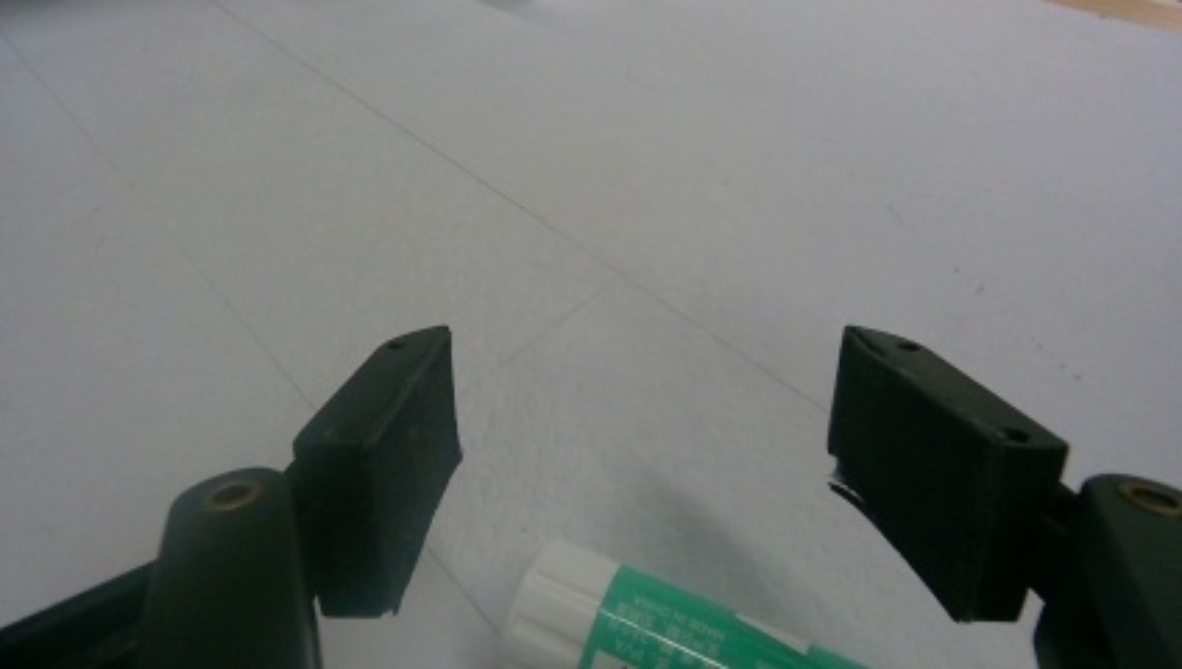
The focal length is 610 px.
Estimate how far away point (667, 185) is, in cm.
22.0
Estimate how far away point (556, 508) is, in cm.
14.4
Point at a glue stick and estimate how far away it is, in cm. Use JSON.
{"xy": [597, 617], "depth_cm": 10.3}
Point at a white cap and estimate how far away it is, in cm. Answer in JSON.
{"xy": [567, 578], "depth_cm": 10.8}
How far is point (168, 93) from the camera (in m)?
0.268
